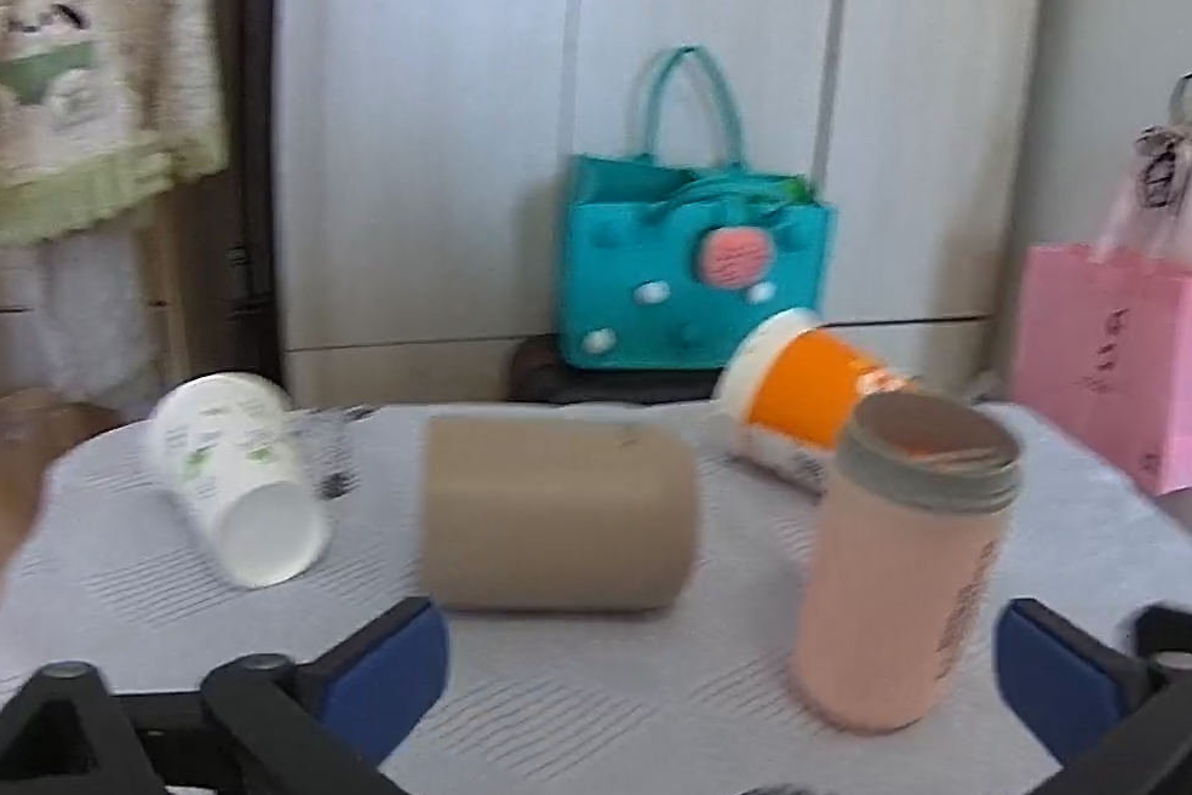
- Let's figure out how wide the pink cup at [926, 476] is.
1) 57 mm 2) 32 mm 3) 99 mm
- 1) 57 mm
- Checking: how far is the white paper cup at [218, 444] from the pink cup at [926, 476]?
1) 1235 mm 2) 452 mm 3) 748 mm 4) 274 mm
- 4) 274 mm
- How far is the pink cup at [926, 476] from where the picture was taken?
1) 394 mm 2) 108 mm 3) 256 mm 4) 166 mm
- 3) 256 mm
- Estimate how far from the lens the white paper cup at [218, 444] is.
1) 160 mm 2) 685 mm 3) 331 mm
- 3) 331 mm
